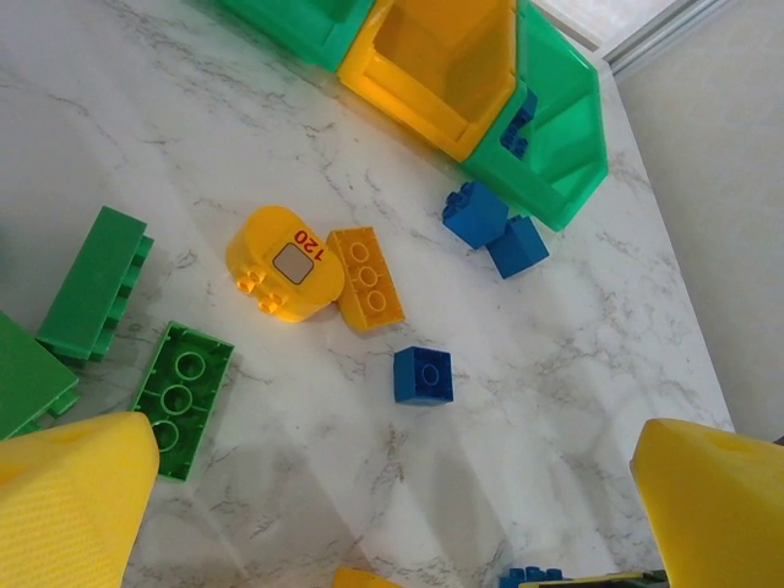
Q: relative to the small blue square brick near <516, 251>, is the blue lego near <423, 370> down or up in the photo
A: Down.
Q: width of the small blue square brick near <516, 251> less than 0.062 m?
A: Yes.
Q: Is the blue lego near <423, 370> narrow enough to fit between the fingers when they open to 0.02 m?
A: No.
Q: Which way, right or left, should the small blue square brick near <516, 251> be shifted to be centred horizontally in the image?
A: Left.
